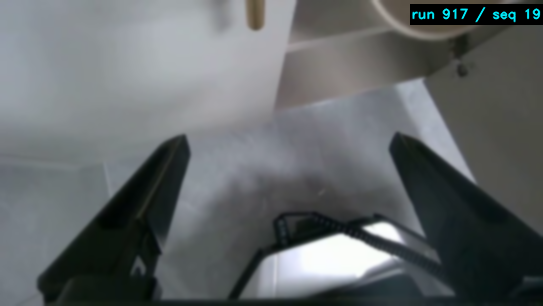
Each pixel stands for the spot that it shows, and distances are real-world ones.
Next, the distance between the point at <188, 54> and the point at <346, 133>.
Approximately 58.4 centimetres
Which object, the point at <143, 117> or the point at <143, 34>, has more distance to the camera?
The point at <143, 117>
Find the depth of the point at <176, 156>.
Approximately 17.0 centimetres
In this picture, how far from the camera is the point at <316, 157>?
Approximately 75.8 centimetres
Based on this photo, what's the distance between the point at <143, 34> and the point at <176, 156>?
Approximately 11.0 centimetres
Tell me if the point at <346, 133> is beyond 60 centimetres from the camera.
Yes
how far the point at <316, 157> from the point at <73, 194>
Approximately 57.6 centimetres
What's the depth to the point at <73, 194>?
Approximately 57.8 centimetres
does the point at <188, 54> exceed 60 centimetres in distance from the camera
No
